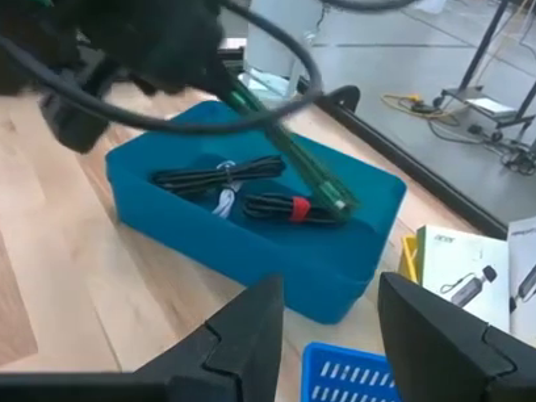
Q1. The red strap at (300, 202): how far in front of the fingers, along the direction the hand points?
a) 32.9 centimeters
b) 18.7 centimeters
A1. a

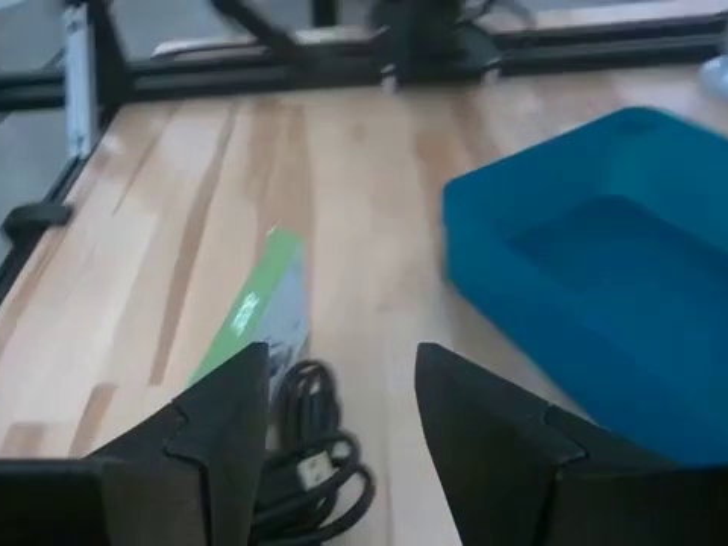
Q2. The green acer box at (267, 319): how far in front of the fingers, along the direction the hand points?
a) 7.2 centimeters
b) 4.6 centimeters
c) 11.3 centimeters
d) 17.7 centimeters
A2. c

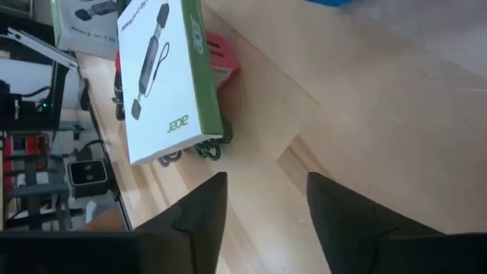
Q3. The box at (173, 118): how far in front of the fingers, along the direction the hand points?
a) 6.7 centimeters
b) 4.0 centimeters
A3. b

